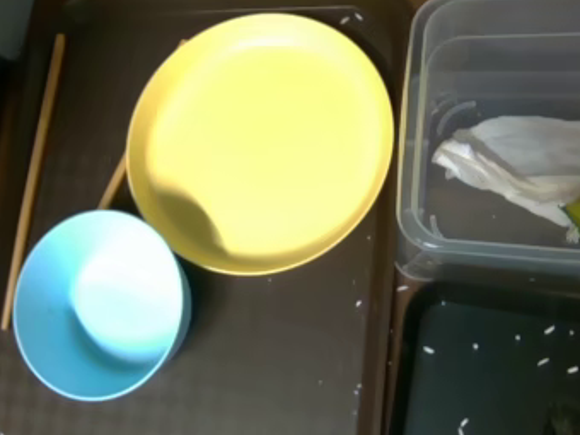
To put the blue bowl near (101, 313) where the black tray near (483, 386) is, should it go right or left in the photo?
Right.
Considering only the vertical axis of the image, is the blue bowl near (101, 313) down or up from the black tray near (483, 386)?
Up.
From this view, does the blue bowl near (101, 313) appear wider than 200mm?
No.
